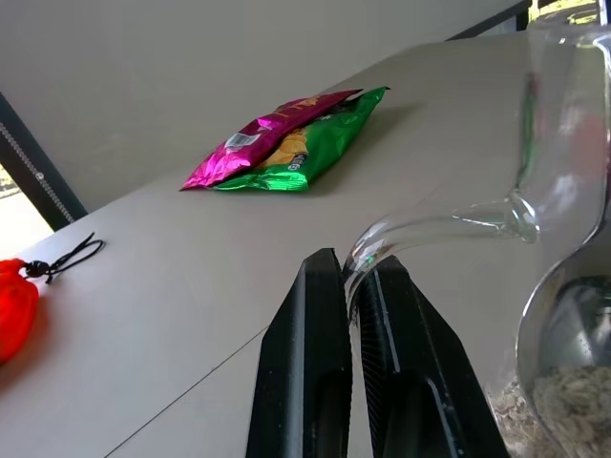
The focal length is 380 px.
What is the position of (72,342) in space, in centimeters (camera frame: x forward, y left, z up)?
(26.5, 16.6, -7.9)

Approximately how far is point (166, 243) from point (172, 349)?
0.504 feet

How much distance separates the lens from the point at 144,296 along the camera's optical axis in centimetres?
28.5

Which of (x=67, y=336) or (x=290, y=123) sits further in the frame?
(x=290, y=123)

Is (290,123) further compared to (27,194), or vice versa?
(27,194)

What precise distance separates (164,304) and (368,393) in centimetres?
22.4

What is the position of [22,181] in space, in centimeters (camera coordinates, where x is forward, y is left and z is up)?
(65.7, 49.9, 8.8)

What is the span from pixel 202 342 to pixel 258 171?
0.661 ft

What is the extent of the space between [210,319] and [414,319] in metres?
0.189

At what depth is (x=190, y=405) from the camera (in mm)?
183

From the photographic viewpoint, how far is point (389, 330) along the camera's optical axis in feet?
0.215

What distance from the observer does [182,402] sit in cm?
18.6

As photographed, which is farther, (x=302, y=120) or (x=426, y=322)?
(x=302, y=120)

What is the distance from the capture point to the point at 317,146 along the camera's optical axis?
36.4cm

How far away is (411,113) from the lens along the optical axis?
1.411 feet

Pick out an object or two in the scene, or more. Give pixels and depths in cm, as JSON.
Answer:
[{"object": "oatmeal", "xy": [574, 401], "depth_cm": 12.5}]

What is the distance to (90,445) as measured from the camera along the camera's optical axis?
181mm

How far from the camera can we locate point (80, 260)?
38.9 centimetres
